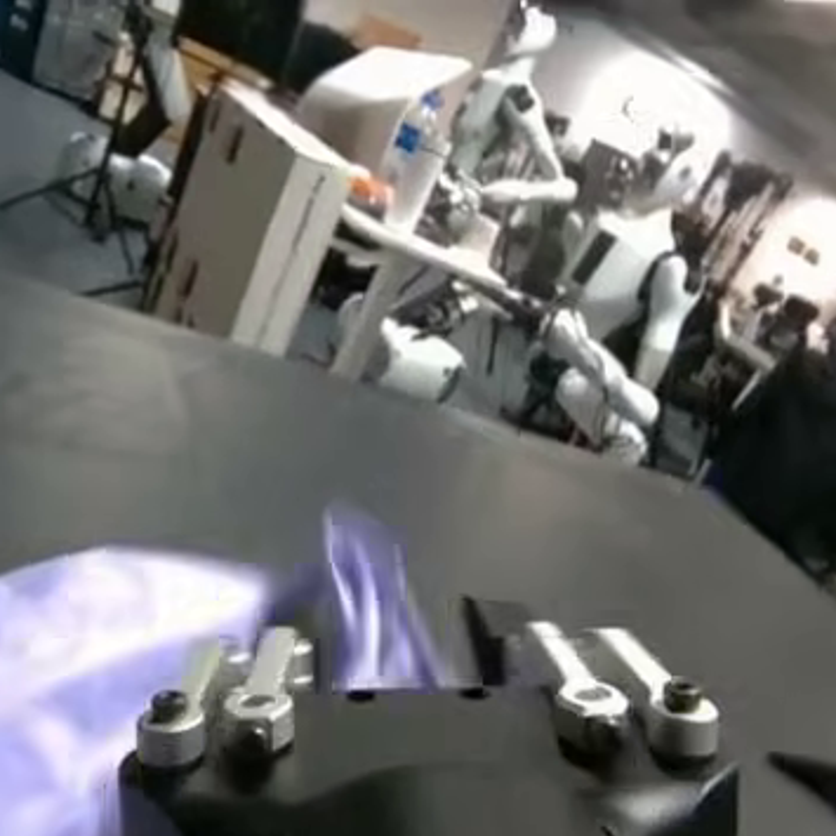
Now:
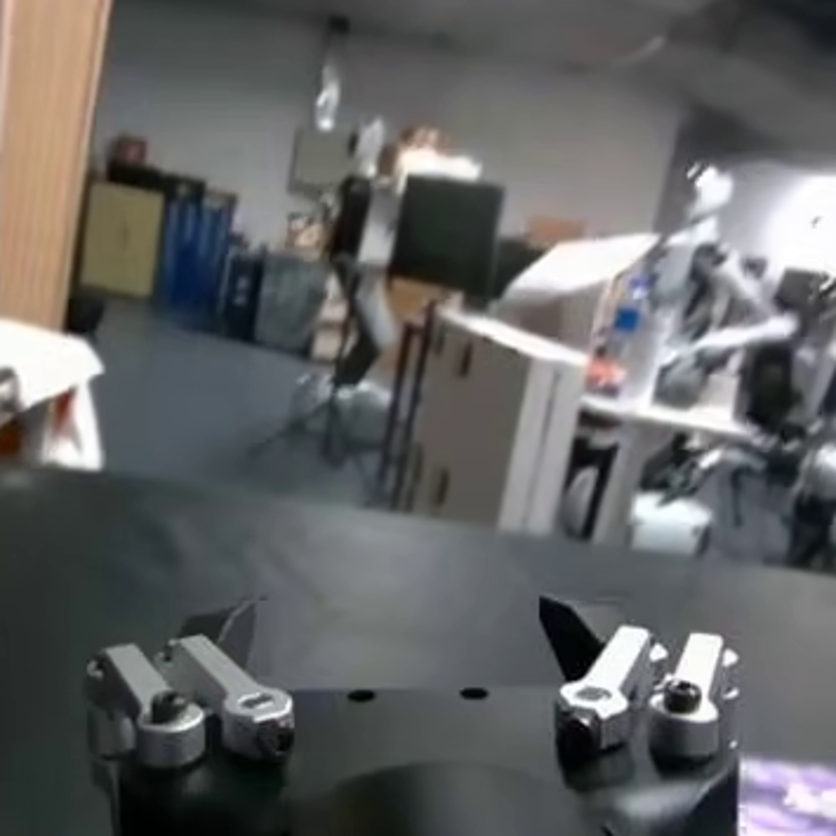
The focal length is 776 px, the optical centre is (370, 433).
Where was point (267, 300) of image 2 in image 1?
[52, 31]
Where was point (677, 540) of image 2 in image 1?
[427, 380]
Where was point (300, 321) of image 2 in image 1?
[84, 66]
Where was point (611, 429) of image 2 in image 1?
[371, 251]
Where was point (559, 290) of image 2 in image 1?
[360, 97]
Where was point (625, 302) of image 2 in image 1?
[412, 119]
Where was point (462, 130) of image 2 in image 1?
out of view
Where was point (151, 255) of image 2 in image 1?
out of view
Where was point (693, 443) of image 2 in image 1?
[458, 285]
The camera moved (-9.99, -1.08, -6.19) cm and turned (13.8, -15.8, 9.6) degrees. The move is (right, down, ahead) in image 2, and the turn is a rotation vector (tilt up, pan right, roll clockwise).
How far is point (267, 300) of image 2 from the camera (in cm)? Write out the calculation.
In image 1: (52, 31)
Lens distortion: small
Without the rotation = (52, 31) rotated by (-13.8, 15.8, -9.6) degrees = (258, 297)
Parallax in x = 258 - 267 = -9 px, too small to triangulate
Estimated depth ≈ 628.0 cm
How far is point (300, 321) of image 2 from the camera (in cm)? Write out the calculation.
In image 1: (84, 66)
Lens distortion: small
Without the rotation = (84, 66) rotated by (-13.8, 15.8, -9.6) degrees = (287, 319)
Parallax in x = 287 - 300 = -13 px
Pixels from centre = 287 - 370 = -83 px
Depth = (focal length · move right - pixels from centre · move ahead) / parallax = (776 · (-9.99) - (-83) · (-6.19)) / (-13) = (-7752.24 - 513.77) / (-13) = -8266.01 / (-13) = 635.8 cm
